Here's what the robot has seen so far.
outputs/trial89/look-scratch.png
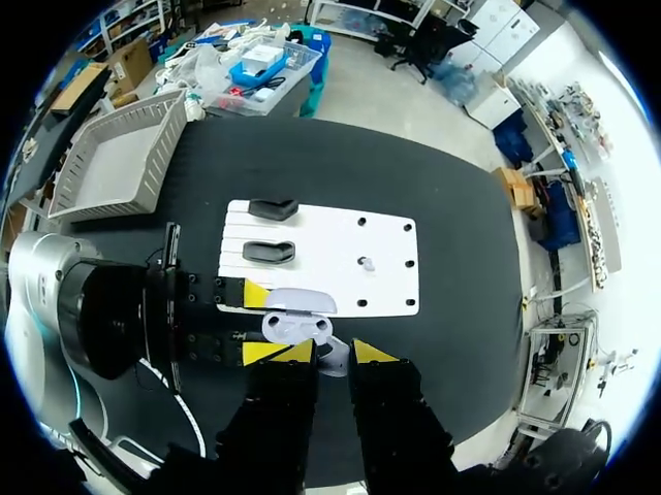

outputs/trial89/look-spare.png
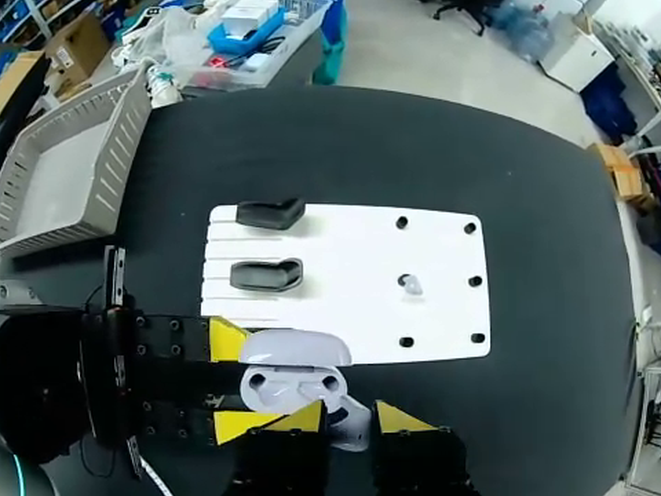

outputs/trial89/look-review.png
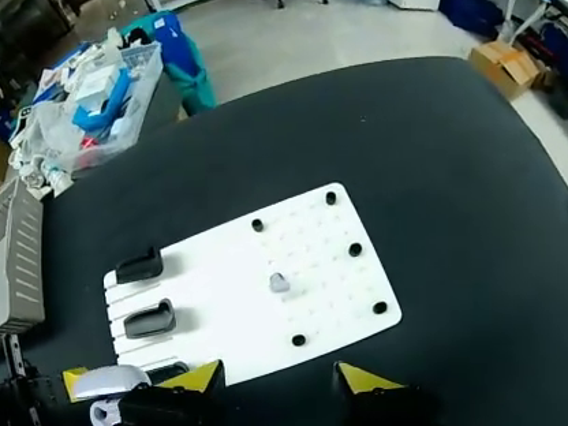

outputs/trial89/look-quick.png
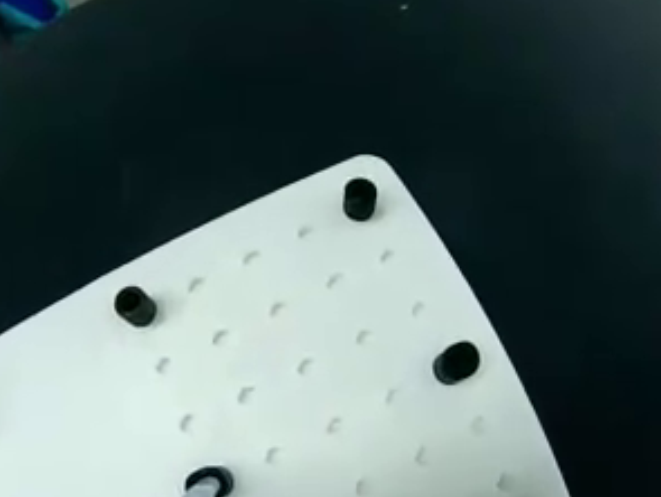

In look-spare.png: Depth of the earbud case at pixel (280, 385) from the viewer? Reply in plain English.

Around 119 millimetres.

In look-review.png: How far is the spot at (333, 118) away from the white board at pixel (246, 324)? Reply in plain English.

approx 276 millimetres

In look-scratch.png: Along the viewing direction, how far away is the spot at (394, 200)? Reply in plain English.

Close to 360 millimetres.

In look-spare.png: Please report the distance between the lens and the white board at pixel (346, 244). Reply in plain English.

Looks like 289 millimetres.

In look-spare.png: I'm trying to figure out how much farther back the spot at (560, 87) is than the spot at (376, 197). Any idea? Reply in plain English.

The gap is 1339 millimetres.

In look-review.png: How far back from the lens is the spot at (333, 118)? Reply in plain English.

Roughly 365 millimetres.

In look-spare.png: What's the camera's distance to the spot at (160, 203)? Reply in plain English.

306 millimetres from the camera.

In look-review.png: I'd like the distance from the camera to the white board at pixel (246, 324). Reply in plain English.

Estimated at 255 millimetres.

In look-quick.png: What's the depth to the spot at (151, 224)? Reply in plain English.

The depth is 167 millimetres.

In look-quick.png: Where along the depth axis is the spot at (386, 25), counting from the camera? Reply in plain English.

About 218 millimetres.

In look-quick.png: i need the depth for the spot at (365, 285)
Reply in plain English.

The camera is 151 millimetres from the spot at (365, 285).

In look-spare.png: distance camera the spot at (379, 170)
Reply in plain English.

I'd estimate 325 millimetres.

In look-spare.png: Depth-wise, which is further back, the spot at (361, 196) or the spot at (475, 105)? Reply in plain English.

Probably the spot at (475, 105).

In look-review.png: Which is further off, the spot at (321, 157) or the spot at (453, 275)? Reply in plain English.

That would be the spot at (321, 157).

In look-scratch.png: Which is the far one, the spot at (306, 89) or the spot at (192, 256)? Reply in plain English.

The spot at (306, 89) lies farther out.

